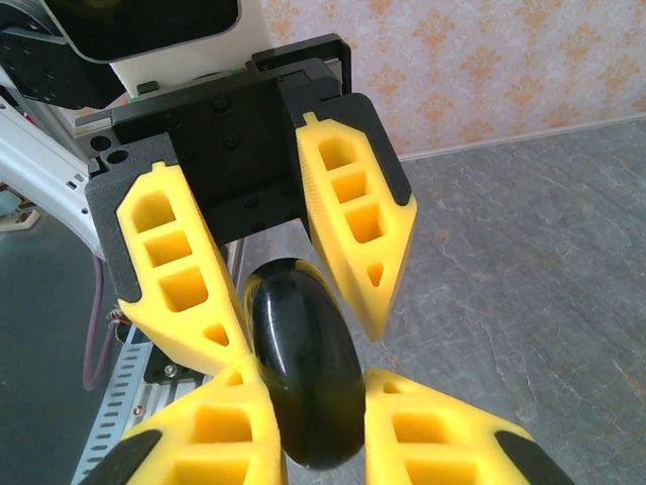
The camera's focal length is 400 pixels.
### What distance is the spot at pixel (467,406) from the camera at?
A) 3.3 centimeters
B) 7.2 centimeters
B

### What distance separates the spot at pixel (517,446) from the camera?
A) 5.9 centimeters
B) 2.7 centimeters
A

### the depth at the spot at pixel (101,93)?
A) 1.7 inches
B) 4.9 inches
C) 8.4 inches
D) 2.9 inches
C

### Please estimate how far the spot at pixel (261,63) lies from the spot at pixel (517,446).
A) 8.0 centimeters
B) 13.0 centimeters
B

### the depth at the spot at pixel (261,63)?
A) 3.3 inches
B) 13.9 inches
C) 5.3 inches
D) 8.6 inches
C

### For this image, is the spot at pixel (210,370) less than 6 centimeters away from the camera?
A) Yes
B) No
B

